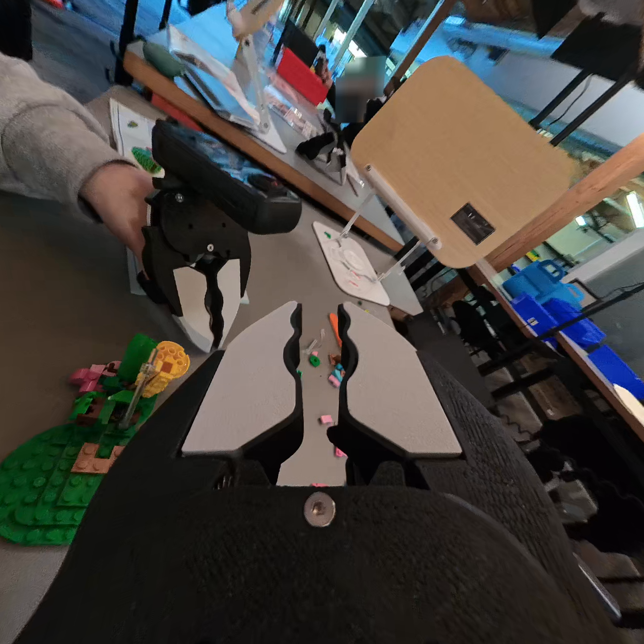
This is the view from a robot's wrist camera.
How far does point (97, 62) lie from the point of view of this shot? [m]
roughly 1.888 m
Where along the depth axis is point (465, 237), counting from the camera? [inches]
roughly 19.2 in
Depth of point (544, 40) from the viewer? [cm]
roughly 345.1 cm
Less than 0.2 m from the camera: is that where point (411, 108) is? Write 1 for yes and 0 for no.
0
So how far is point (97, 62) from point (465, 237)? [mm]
roughly 2838 mm
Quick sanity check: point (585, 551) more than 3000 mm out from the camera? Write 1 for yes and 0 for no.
0
